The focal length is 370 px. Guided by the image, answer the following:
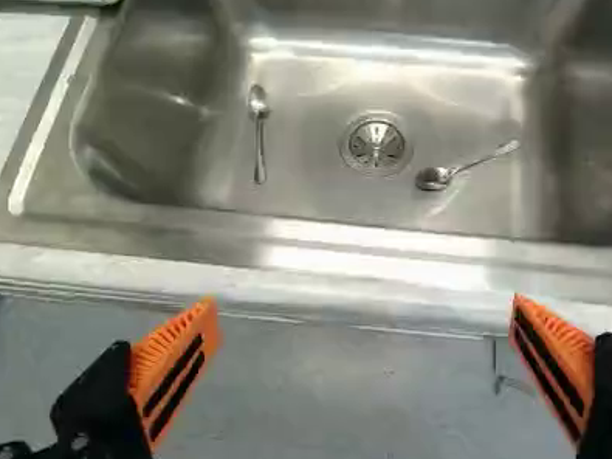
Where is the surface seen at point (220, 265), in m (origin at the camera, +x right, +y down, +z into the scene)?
(-0.065, 0.028, 0.302)

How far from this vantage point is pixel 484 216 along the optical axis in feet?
1.603

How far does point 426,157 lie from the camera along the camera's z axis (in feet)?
1.733

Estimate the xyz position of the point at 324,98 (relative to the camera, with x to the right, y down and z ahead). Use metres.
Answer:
(0.029, -0.203, 0.573)

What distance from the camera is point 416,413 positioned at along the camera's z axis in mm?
988

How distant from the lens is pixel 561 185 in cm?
43.3

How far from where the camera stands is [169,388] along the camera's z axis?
5.86 inches

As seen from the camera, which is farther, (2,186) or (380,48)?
(380,48)

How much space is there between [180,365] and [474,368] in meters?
1.058

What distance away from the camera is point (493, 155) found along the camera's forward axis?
0.510 metres

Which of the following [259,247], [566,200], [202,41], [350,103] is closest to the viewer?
[259,247]

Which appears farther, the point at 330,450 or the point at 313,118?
the point at 330,450

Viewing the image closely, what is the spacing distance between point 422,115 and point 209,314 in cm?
47.4

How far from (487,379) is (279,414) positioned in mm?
588

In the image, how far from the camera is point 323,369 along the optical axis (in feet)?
3.442

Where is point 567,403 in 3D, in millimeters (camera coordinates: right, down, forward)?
(93, 62, 121)

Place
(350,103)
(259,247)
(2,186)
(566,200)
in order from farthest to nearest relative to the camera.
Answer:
(350,103) > (566,200) > (2,186) > (259,247)

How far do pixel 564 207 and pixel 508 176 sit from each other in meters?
0.096

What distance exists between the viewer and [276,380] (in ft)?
3.467

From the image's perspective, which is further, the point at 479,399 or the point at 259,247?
the point at 479,399

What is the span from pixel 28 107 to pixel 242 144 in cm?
25.1

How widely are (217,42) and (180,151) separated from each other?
17.6cm

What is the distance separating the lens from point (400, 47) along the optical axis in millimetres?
560
